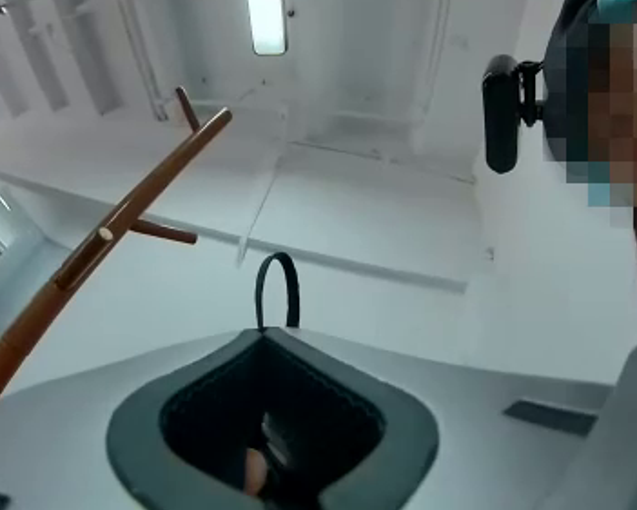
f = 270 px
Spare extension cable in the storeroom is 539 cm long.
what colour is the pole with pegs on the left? The pole is brown.
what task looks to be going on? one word Hanging
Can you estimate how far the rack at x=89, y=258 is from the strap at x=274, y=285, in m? 1.28m or so.
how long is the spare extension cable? 539 cm
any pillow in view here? No, there's no pillow in view.
